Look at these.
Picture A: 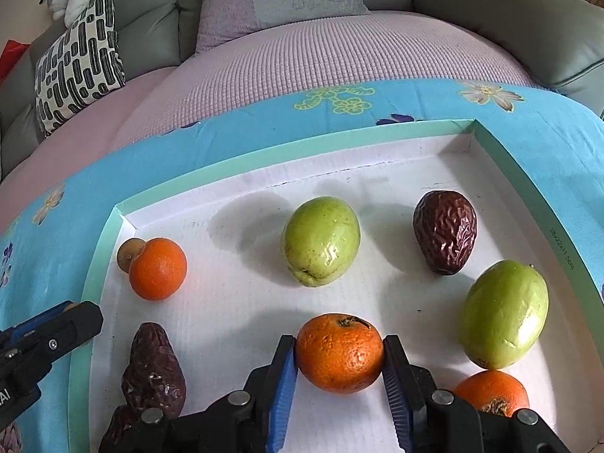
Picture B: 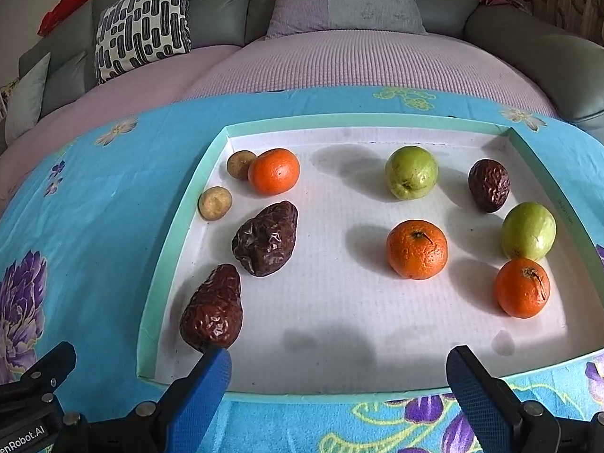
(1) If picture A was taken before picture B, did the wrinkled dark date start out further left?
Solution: no
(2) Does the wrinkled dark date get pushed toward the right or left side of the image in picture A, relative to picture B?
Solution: right
